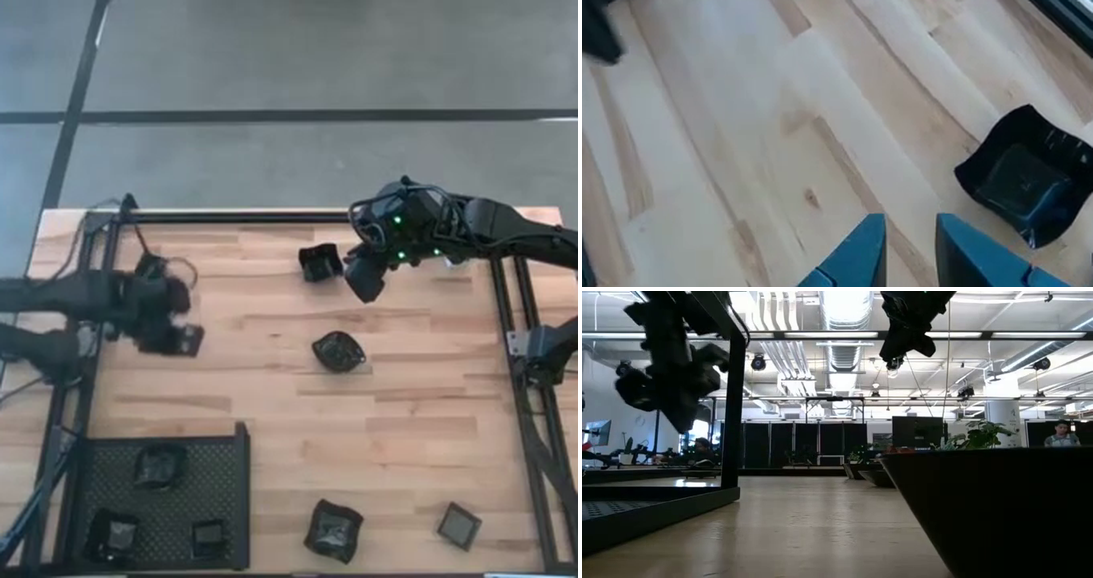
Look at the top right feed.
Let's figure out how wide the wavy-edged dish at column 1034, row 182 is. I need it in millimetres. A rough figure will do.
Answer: Probably around 88 mm.
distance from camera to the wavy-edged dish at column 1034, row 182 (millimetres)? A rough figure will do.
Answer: 343 mm from the camera.
